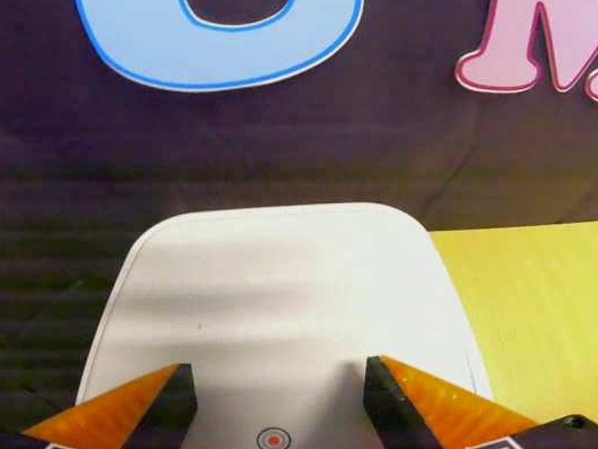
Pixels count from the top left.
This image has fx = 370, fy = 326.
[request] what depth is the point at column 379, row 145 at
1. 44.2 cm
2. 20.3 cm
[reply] 1.
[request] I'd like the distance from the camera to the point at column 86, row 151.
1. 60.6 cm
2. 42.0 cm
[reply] 2.
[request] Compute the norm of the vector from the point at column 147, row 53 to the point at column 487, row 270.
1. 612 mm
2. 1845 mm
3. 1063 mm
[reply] 1.
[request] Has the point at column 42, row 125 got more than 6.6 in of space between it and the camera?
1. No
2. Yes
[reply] 2.
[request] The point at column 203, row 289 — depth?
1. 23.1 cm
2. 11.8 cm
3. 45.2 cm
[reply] 1.
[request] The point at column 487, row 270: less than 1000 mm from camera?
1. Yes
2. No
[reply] 1.
